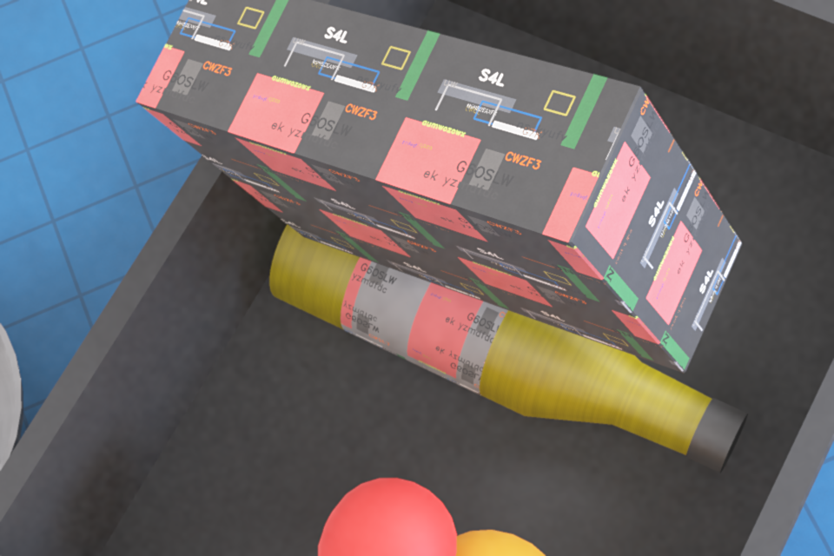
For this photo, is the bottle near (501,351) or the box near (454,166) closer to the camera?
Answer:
The box.
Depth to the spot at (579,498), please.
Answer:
Approximately 78.6 centimetres.
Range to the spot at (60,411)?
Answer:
Approximately 70.3 centimetres.
